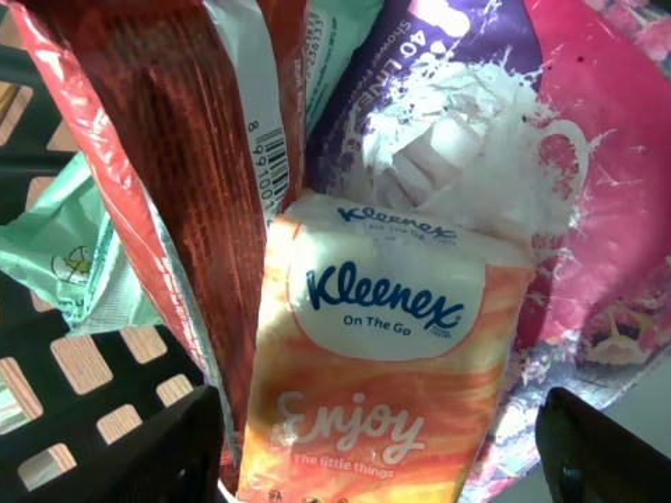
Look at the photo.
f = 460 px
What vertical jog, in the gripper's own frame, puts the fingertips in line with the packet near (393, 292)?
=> up: 25 mm
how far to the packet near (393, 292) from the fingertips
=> roughly 27 mm
